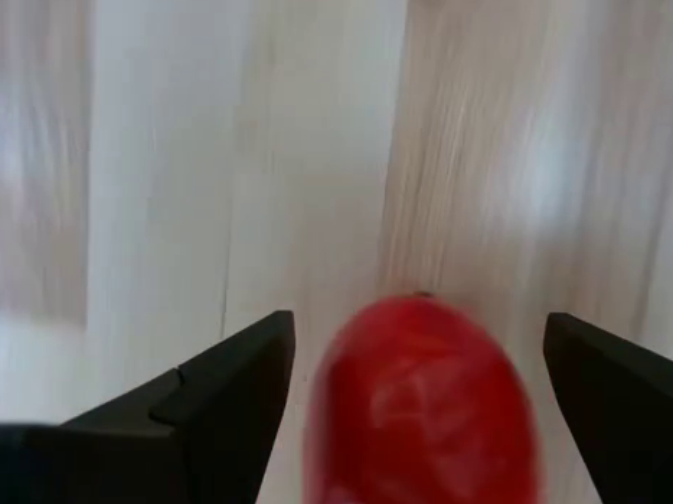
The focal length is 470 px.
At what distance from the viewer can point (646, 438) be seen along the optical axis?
0.068 meters

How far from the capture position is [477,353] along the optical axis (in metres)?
0.099

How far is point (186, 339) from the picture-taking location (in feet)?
0.481

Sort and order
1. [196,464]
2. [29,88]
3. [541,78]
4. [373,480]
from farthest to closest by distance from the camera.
[29,88] → [541,78] → [373,480] → [196,464]

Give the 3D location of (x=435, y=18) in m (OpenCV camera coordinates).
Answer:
(0.027, -0.063, 0.125)

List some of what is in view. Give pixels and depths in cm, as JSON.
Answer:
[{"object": "longer red-orange toy fruit", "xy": [418, 401], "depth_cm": 8.9}]

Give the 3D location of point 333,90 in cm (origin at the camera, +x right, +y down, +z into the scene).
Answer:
(-0.1, -4.5, 13.1)

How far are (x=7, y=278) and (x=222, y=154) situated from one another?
0.258ft

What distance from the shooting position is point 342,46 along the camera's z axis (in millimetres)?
129

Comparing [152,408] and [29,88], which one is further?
[29,88]

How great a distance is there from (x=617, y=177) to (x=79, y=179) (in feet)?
0.507

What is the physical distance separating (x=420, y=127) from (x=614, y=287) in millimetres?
71

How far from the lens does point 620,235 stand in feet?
0.408

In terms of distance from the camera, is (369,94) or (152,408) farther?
(369,94)

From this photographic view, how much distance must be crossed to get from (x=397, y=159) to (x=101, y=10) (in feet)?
0.307

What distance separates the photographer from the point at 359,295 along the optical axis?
137mm

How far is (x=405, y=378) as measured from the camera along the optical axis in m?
0.092

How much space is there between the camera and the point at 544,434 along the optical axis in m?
0.134
